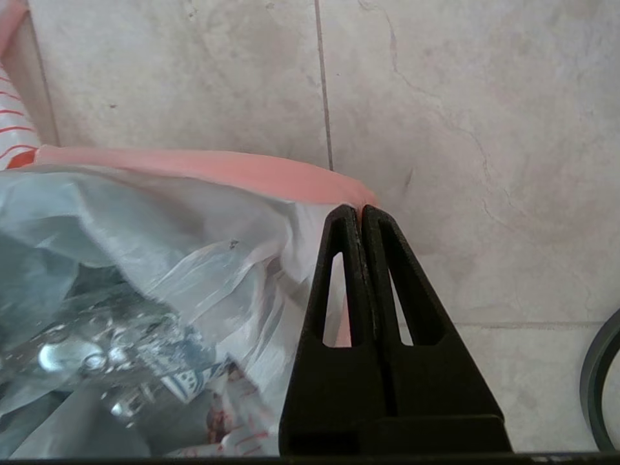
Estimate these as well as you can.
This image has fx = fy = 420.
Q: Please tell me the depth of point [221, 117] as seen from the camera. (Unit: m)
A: Somewhere near 0.425m.
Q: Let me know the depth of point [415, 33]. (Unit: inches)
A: It's about 14.1in away.
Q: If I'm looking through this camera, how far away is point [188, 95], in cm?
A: Looks like 42.8cm.
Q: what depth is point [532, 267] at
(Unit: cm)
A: Depth: 38.8cm.
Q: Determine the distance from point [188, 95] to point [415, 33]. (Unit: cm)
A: I get 23.0cm.
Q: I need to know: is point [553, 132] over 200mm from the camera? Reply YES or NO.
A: YES
